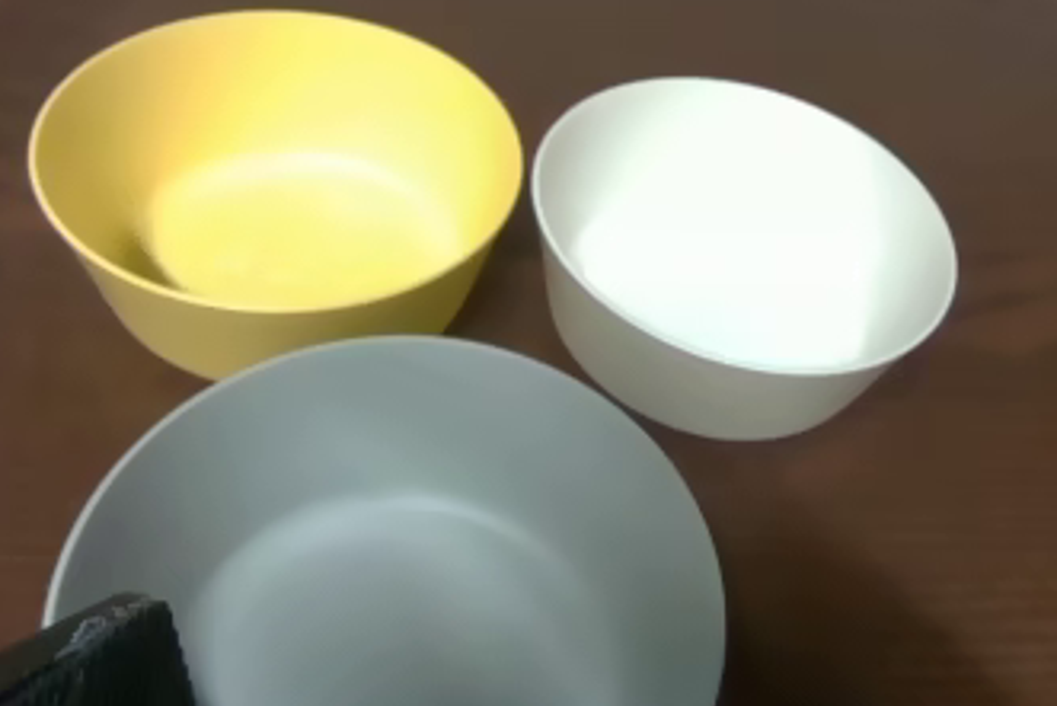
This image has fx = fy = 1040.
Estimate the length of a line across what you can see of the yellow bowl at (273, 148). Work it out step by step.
Actual size ≈ 11.8 cm
Edge pixels: (59, 228), (515, 133)
Size in pixels = √((515 - 59)² + (228 - 133)²) = 466 px
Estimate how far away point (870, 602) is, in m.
0.26
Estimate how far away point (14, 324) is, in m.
0.27
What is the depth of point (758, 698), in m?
0.23
